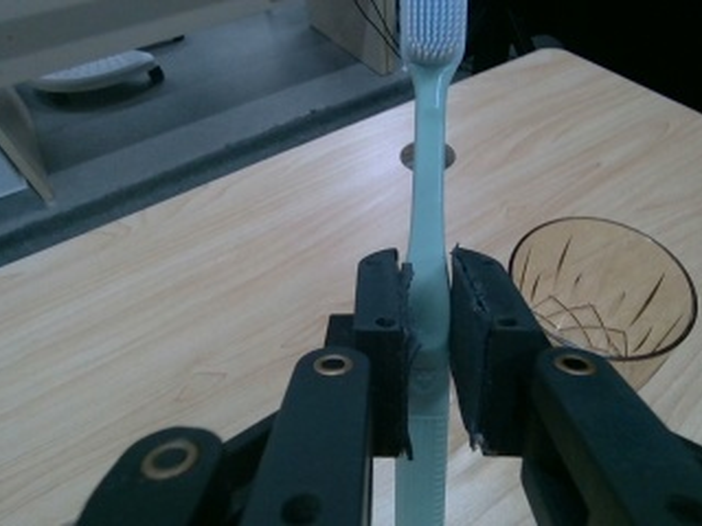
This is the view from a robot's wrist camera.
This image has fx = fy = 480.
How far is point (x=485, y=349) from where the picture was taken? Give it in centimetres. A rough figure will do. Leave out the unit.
8

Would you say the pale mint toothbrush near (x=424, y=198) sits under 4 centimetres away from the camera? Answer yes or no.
no

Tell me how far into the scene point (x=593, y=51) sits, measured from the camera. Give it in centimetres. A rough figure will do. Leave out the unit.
131

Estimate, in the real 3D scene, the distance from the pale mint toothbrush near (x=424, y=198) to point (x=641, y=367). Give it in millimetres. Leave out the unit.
134

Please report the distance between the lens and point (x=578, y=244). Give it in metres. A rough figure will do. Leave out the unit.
0.23

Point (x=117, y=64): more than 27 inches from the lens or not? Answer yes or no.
yes

